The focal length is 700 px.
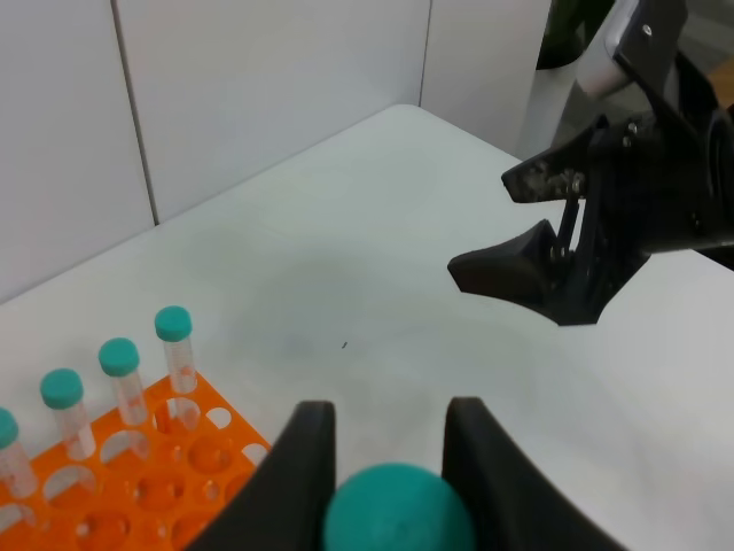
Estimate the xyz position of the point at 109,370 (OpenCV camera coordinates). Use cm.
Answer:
(-14.4, 5.5, 39.5)

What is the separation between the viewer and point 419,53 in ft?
2.715

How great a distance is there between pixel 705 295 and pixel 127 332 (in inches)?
20.14

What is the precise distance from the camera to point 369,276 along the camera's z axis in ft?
2.053

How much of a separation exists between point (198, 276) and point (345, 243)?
0.453 feet

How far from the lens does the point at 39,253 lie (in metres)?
0.579

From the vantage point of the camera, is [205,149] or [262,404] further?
[205,149]

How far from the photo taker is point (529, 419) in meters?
0.519

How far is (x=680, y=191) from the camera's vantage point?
1.124 ft

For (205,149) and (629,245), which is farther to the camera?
(205,149)

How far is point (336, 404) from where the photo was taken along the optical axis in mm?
518

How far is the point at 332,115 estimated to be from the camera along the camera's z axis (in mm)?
766

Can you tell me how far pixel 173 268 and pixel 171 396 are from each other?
185 mm

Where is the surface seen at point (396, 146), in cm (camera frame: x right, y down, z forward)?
(3.4, -14.3, 79.4)

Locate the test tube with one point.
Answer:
(397, 524)

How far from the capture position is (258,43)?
62.6 centimetres

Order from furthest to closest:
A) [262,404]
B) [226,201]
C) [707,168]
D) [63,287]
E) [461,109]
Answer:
[461,109] > [226,201] > [63,287] > [262,404] > [707,168]

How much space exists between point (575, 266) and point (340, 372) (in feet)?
0.761
